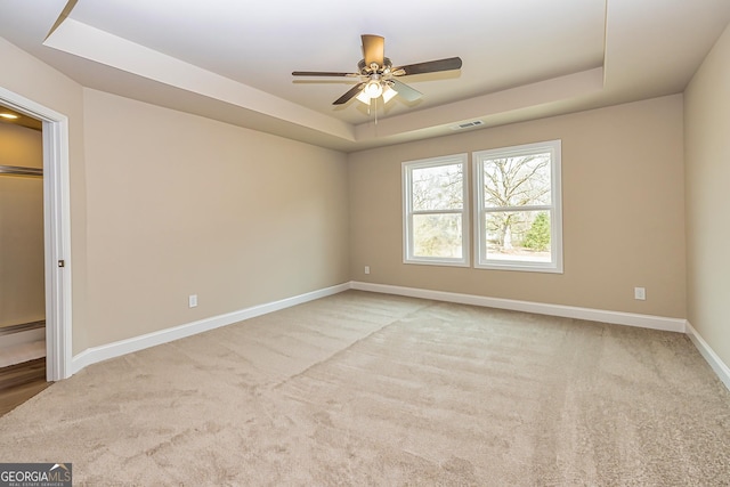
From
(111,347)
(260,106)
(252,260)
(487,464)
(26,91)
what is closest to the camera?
(487,464)

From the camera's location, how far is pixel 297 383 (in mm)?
2592

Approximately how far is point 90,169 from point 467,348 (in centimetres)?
381

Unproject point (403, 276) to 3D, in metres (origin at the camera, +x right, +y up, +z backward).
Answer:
(0.63, -0.54, -5.60)

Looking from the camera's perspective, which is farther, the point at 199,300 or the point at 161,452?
the point at 199,300

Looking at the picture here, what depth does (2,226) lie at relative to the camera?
3648 millimetres

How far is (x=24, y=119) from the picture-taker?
3.44 metres

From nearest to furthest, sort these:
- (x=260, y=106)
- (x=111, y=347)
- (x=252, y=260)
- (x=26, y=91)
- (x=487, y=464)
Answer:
(x=487, y=464), (x=26, y=91), (x=111, y=347), (x=260, y=106), (x=252, y=260)

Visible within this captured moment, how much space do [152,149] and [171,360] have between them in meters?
2.09

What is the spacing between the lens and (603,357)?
2.98 meters

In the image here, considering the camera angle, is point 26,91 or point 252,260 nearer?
point 26,91

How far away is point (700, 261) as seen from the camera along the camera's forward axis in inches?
120

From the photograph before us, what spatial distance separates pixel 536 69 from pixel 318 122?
8.56ft

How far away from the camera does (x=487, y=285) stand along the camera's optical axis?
4801 millimetres

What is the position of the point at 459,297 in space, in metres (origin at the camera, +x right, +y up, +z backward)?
(1.38, -0.79, -5.02)

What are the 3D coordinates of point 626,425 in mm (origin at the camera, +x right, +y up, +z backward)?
(1519, -1059, -1984)

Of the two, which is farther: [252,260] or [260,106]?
[252,260]

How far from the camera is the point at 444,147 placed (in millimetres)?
5055

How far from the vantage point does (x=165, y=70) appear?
2.98 metres

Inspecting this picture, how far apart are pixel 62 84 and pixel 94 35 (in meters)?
0.52

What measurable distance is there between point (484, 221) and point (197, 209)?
369cm

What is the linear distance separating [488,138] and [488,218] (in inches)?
42.8

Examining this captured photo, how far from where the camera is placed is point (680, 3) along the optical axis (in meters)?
2.07
